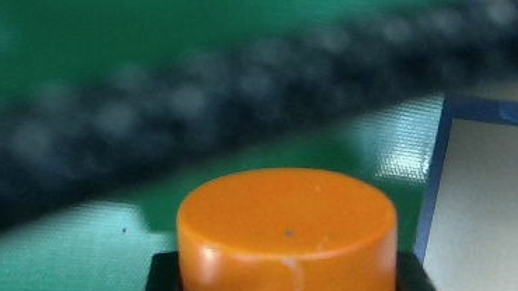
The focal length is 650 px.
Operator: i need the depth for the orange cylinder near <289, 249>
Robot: 12.1 cm
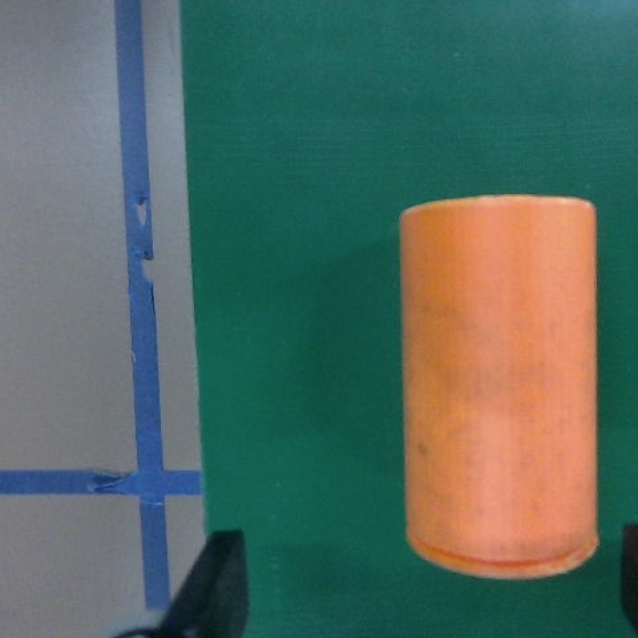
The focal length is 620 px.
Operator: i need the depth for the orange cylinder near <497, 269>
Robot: 13.3 cm
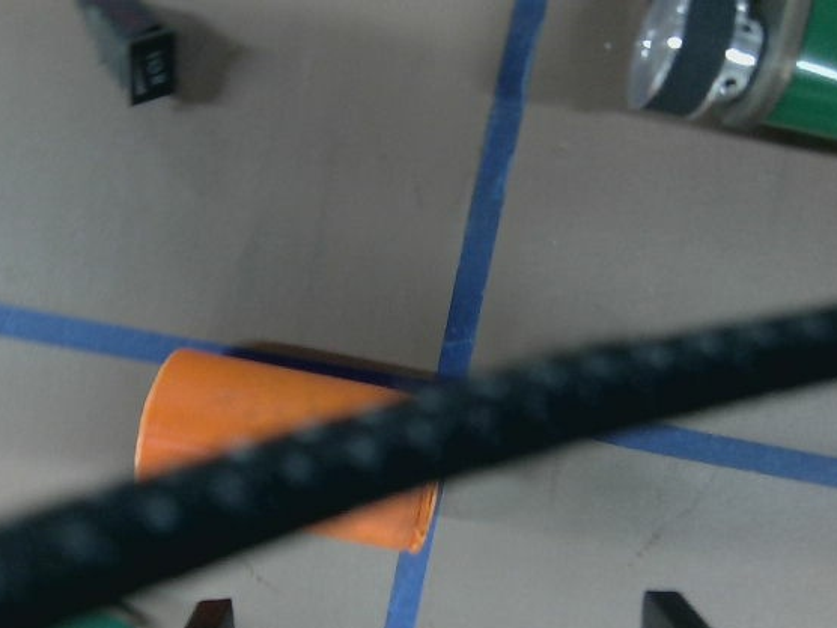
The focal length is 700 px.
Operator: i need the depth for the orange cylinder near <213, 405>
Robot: 19.2 cm
